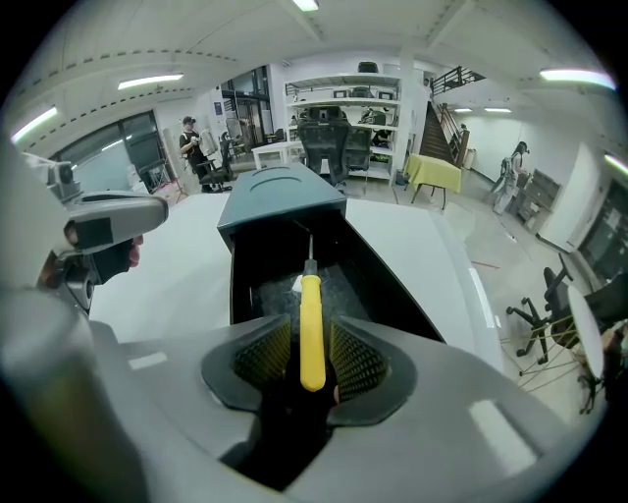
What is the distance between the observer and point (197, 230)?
0.871 ft

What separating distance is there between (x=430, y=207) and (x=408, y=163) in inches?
31.29

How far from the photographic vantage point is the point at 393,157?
2.32 meters

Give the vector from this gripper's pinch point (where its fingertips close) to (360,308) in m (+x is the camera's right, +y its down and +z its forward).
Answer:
(0.054, 0.011, 0.031)

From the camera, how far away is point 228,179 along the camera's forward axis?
2260 mm

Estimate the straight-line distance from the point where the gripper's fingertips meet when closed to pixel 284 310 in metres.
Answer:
0.04

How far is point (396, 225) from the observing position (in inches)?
9.23

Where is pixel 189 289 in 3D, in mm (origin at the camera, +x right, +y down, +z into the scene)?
(-169, 60, 164)

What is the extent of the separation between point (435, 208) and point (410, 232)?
238.0cm

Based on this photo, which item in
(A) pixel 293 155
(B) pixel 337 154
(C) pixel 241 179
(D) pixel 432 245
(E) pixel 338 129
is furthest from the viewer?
(A) pixel 293 155

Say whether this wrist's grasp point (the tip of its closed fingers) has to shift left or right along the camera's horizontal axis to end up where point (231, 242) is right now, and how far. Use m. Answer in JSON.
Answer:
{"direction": "left", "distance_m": 0.084}

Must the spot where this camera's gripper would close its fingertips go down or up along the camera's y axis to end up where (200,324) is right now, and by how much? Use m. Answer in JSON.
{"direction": "down", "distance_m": 0.036}

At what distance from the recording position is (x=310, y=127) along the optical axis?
45.60 inches

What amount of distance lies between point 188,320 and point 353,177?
314.3cm

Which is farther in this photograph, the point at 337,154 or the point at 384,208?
the point at 337,154

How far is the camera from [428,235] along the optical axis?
21.3 cm

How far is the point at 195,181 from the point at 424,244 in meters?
4.80

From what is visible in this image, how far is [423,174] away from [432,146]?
3.47 metres

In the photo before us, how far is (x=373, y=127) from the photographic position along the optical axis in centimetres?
186.4

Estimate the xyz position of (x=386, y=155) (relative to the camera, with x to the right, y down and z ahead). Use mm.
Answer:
(1497, -1839, 2608)

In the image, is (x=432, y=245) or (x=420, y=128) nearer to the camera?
(x=432, y=245)

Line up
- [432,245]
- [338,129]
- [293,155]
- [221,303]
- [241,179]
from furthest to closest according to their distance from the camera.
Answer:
1. [293,155]
2. [338,129]
3. [241,179]
4. [432,245]
5. [221,303]

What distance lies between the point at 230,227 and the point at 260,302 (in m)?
0.09

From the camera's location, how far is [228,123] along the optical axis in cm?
378.0

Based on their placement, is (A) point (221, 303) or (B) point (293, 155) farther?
(B) point (293, 155)

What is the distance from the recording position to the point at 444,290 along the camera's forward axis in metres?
0.14

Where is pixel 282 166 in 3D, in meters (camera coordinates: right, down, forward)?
(-0.068, -0.172, 0.299)
